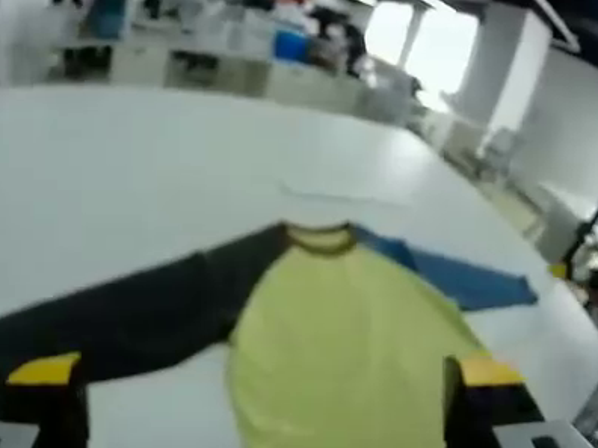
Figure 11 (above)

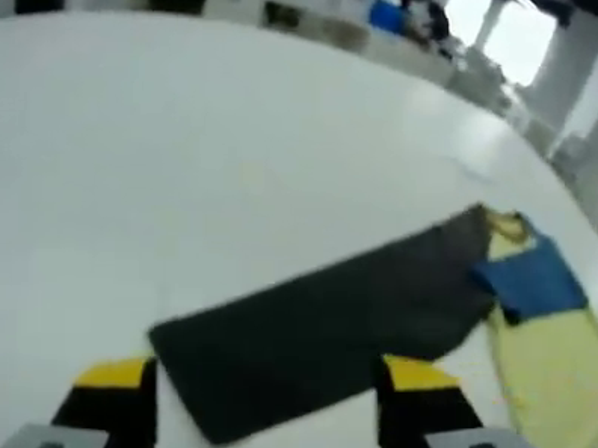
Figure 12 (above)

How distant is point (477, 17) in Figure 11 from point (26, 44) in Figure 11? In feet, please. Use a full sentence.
The 3D distance between point (26, 44) in Figure 11 and point (477, 17) in Figure 11 comes to 21.6 ft.
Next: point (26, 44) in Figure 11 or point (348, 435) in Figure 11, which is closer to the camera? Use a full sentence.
Point (26, 44) in Figure 11 and point (348, 435) in Figure 11 differ in depth, and the closer of them is point (348, 435) in Figure 11.
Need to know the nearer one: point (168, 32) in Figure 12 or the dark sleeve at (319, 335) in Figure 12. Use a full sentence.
Weighing point (168, 32) in Figure 12 against the dark sleeve at (319, 335) in Figure 12 for camera distance, the nearer is the dark sleeve at (319, 335) in Figure 12.
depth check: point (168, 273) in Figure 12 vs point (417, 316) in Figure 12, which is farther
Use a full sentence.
Between point (417, 316) in Figure 12 and point (168, 273) in Figure 12, the one that lies farther from the camera is point (417, 316) in Figure 12.
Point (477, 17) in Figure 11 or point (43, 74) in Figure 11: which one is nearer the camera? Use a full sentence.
Between point (477, 17) in Figure 11 and point (43, 74) in Figure 11, the one that comes first in depth is point (43, 74) in Figure 11.
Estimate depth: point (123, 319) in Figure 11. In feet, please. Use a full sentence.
Measured from the camera, point (123, 319) in Figure 11 is 0.9 ft away.
